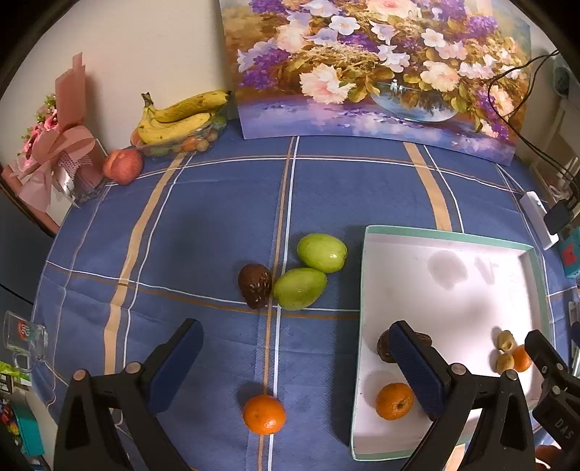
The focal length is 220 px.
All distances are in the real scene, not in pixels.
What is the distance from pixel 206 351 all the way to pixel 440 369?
211 millimetres

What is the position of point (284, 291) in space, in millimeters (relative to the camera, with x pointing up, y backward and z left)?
(-33, -196, 8)

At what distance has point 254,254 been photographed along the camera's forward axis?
24.8 cm

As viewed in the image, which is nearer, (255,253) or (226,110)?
(255,253)

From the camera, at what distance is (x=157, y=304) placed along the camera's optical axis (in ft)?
0.754

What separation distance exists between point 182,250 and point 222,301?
9.2cm

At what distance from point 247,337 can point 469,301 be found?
0.253m

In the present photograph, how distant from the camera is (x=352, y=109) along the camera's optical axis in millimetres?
300

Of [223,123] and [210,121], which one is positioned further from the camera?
[223,123]

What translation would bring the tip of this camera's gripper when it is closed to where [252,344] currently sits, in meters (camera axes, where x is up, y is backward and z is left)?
(-0.054, -0.074, 0.040)

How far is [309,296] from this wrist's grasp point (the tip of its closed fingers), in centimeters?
6.9

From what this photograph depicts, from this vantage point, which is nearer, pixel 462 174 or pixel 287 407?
pixel 287 407

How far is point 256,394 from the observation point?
180mm

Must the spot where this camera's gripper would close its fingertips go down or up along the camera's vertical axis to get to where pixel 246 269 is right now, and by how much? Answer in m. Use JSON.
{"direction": "up", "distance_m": 0.021}

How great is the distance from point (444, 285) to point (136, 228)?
433 millimetres

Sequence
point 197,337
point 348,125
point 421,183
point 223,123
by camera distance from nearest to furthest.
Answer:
point 197,337 → point 421,183 → point 348,125 → point 223,123

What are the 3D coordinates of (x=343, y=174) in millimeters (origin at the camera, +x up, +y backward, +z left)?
(112, -291, -70)

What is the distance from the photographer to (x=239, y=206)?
0.281 meters

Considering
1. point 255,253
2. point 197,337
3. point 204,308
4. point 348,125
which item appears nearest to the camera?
point 197,337

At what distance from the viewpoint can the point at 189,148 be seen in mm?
357

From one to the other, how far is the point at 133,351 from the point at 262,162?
322 millimetres

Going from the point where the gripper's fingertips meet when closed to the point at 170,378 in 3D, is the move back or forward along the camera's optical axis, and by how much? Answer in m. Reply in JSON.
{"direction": "back", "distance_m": 0.064}

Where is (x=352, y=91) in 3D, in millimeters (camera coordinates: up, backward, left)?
(259, -274, -94)

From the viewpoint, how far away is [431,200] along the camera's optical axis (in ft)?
0.839

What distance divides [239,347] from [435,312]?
0.680 feet

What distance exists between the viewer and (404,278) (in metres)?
0.218

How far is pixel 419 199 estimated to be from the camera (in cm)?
25.8
